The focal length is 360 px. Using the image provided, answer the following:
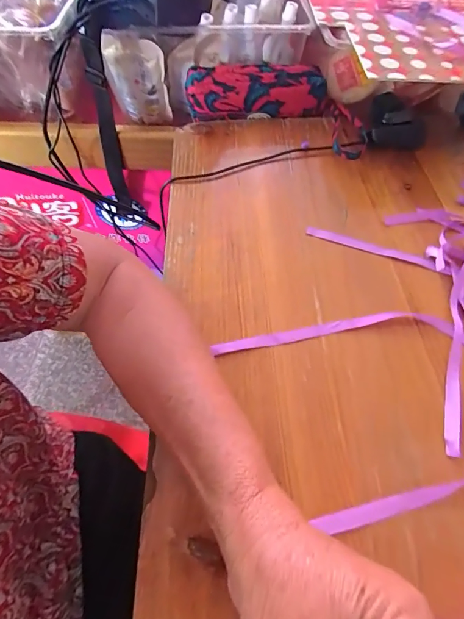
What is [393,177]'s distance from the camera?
0.392 m

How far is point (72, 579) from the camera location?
343 millimetres

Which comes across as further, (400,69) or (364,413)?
(400,69)

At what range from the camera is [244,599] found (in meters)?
0.174

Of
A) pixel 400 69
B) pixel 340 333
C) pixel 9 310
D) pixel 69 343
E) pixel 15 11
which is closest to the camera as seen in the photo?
pixel 9 310

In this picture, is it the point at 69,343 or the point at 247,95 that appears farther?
the point at 69,343

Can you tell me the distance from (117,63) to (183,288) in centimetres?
33.8

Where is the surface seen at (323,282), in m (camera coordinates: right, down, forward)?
(0.089, -0.029, 0.342)

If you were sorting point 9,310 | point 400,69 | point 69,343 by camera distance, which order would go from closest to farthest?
point 9,310, point 400,69, point 69,343

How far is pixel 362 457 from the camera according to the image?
26.5 cm

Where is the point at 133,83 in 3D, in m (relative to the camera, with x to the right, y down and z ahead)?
(-0.135, -0.312, 0.461)

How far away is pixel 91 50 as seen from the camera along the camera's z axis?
40.0 centimetres

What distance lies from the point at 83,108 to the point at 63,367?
77.9cm

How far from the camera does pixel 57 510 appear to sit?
35.2 cm

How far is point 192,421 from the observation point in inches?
8.84

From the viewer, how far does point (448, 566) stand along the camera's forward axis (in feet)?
0.840

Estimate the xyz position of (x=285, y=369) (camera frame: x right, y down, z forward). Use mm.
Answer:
(45, 45, 300)

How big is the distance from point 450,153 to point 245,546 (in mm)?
478

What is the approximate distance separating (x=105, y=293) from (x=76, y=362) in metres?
0.924

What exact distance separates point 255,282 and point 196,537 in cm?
19.6

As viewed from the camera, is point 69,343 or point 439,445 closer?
point 439,445

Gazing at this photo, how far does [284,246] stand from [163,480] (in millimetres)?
224

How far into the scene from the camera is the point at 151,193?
608 mm
